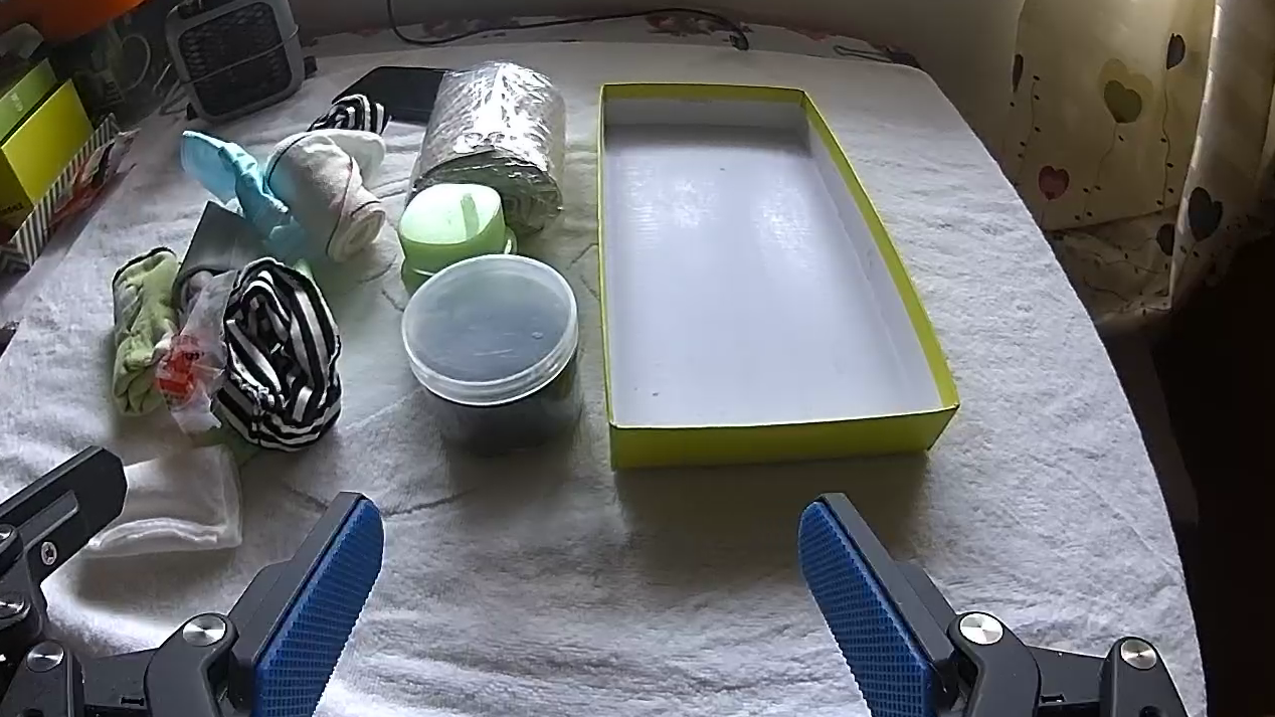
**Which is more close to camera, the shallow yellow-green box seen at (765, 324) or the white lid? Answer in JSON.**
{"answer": "white lid"}

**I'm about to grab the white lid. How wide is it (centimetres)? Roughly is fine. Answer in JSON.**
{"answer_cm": 7}

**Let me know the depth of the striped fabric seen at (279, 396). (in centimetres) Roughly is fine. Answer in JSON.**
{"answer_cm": 25}

